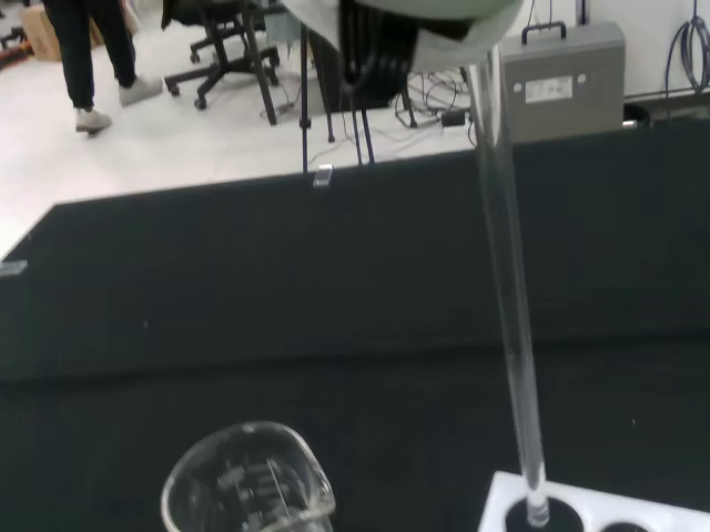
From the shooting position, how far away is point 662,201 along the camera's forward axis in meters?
0.601

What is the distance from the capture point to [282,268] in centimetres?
62.2

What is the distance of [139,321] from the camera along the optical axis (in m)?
0.591

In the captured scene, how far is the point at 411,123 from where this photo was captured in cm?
284.3

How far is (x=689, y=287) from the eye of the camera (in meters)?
0.498

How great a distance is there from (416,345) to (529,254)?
0.142 meters

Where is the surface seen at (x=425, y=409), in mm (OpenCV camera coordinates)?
(44, 94, 445)

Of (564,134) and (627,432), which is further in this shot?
(564,134)

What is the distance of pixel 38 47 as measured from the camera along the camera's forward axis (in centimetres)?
493.2

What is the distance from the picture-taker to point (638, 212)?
0.594m

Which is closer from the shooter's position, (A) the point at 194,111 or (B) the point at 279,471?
(B) the point at 279,471

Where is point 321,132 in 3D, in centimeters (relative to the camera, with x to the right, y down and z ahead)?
(-16.1, -58.5, 293.5)

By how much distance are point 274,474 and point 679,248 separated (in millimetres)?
377

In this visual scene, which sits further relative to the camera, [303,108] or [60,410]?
[303,108]

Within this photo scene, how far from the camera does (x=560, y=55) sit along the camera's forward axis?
202.7 cm

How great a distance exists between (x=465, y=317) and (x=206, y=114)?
122.64 inches

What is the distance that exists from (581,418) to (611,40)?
187.6cm
